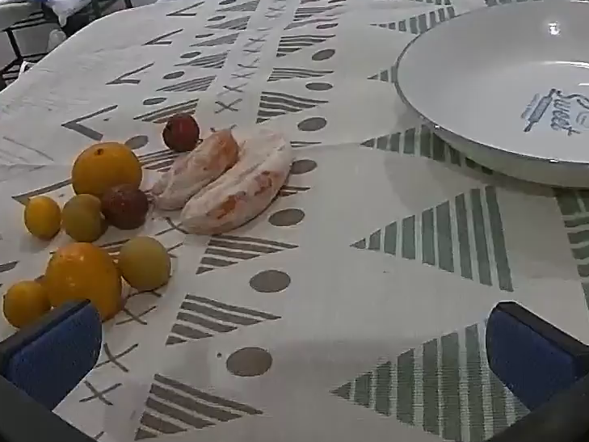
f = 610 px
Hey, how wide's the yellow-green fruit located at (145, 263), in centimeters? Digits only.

2.6

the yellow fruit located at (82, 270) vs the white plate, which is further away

white plate

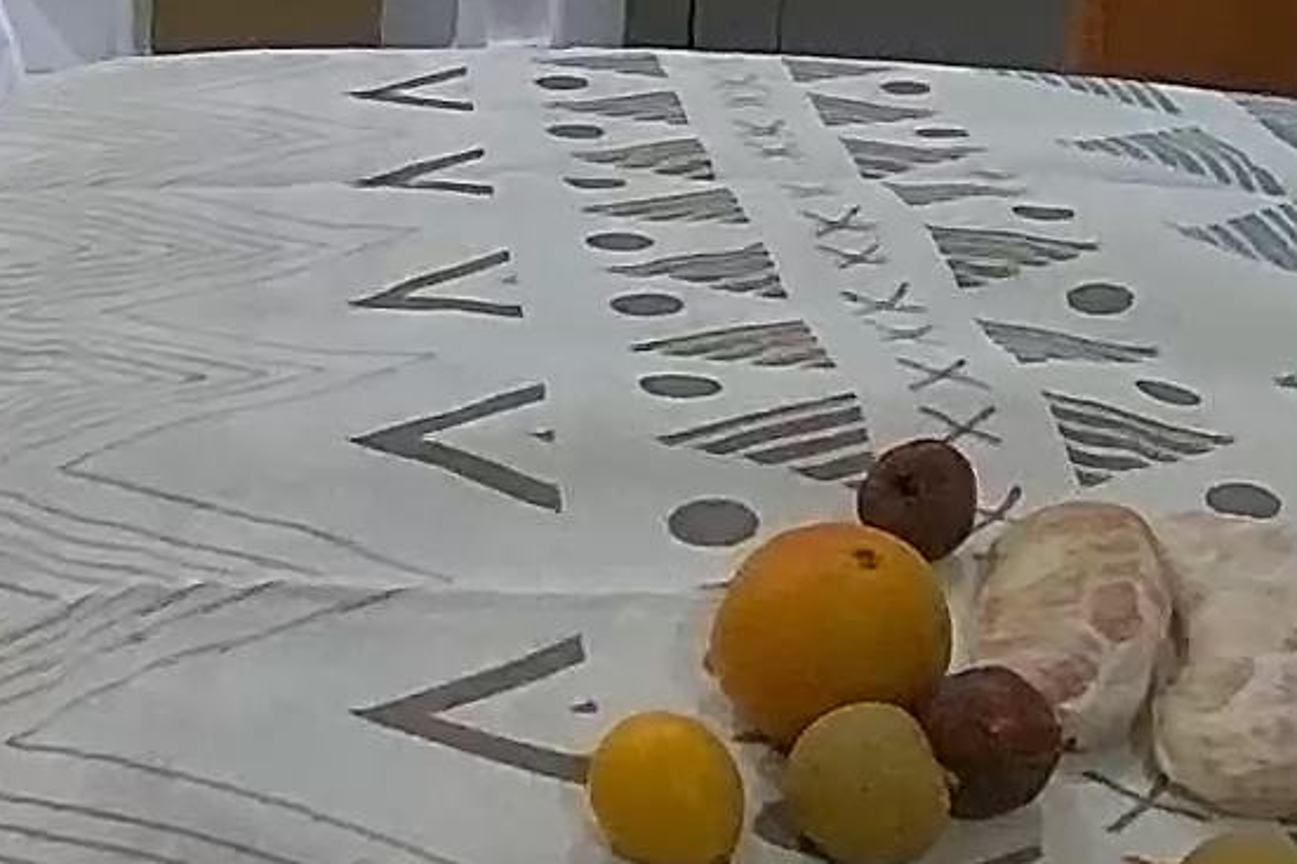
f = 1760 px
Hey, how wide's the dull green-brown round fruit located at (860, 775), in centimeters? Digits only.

2.5

